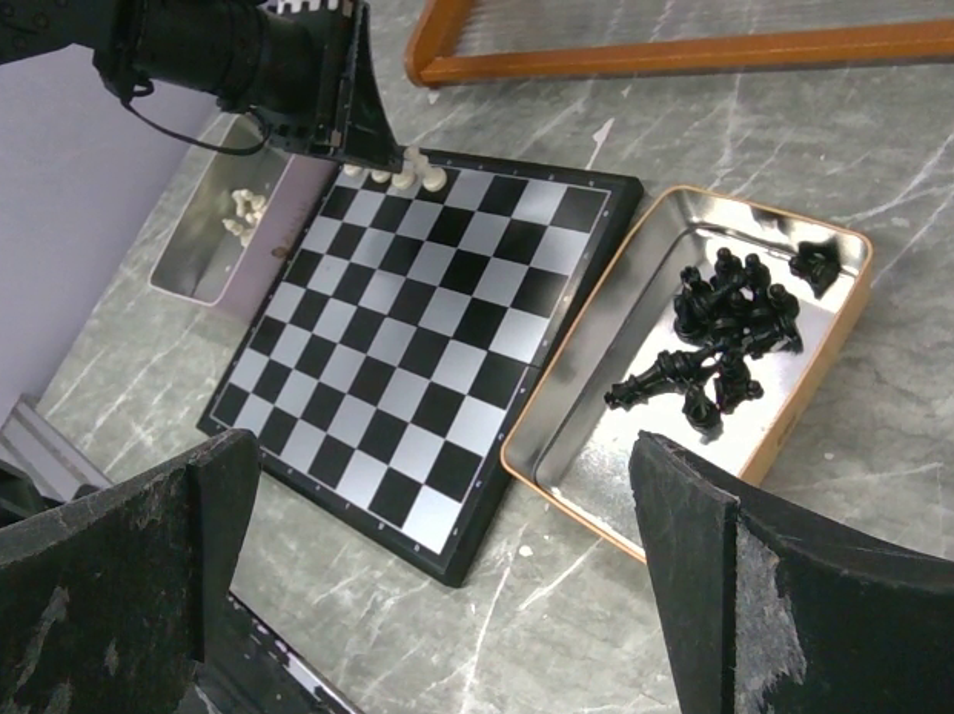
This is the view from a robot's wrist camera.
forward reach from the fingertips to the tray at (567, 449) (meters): 0.140
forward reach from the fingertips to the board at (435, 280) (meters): 0.276
